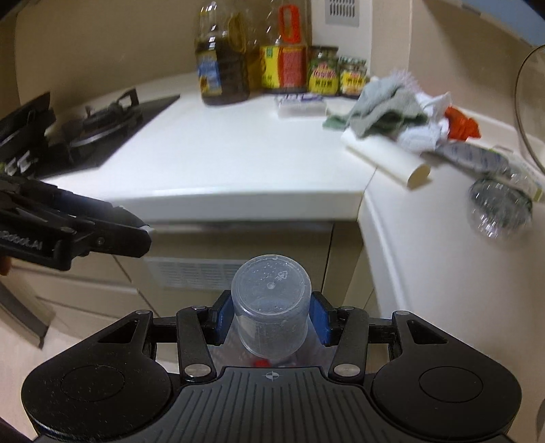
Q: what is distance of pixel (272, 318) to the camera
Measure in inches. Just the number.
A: 4.6
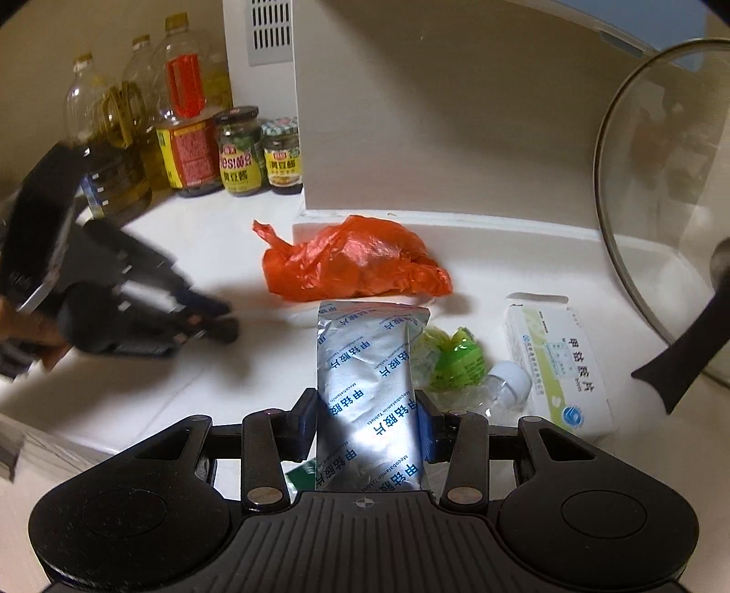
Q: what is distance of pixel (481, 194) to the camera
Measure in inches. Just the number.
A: 11.1
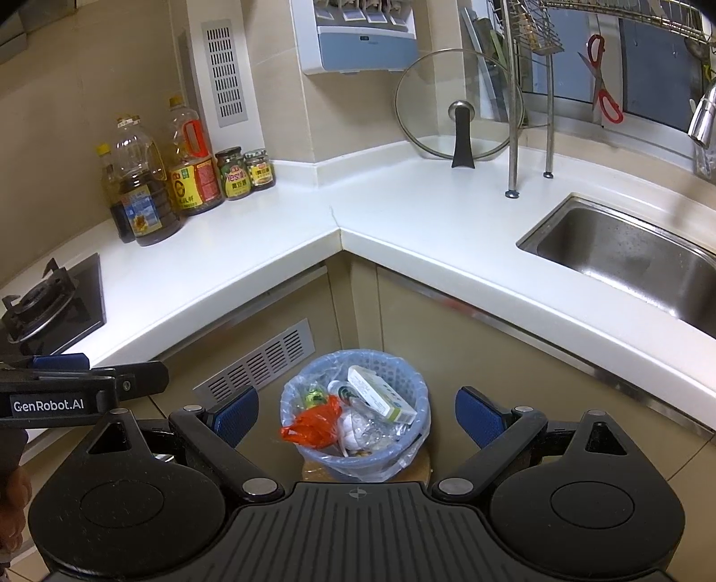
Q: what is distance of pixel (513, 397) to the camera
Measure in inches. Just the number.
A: 16.3
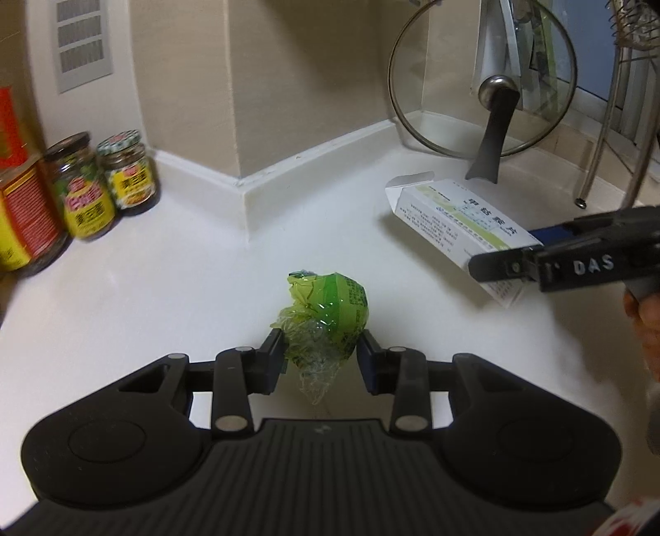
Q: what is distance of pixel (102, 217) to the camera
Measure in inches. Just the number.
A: 11.6
